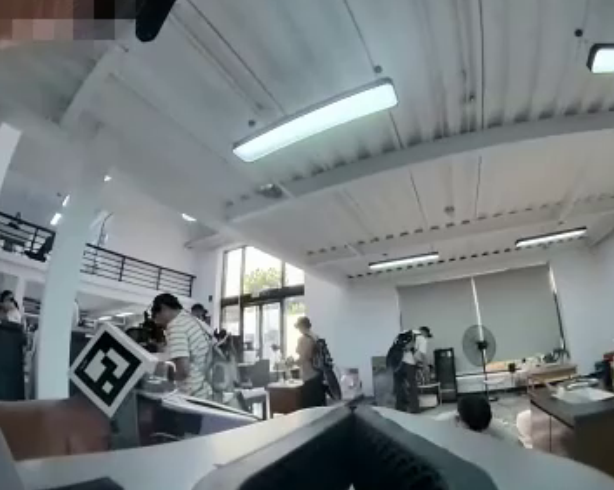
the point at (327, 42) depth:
1.51 m
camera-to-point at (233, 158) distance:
2.59 m
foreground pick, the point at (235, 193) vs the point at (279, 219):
the point at (235, 193)
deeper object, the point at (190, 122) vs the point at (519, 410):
the point at (519, 410)
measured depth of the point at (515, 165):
2.35 m
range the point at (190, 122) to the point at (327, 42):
1.27 m
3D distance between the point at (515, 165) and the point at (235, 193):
3.22 m
